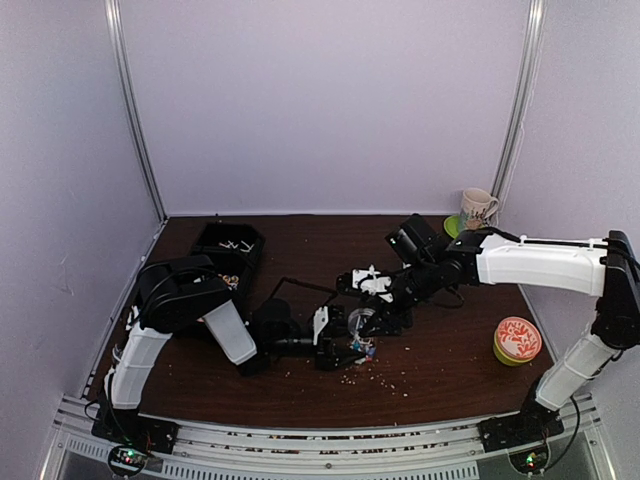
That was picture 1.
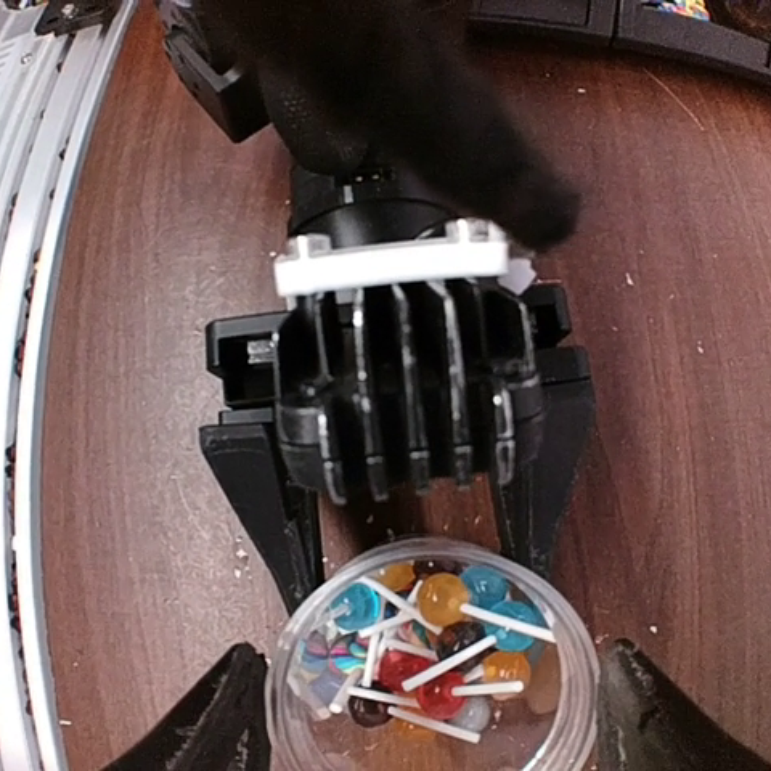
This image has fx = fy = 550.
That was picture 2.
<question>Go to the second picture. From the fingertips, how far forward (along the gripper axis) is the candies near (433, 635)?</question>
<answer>3.6 centimetres.</answer>
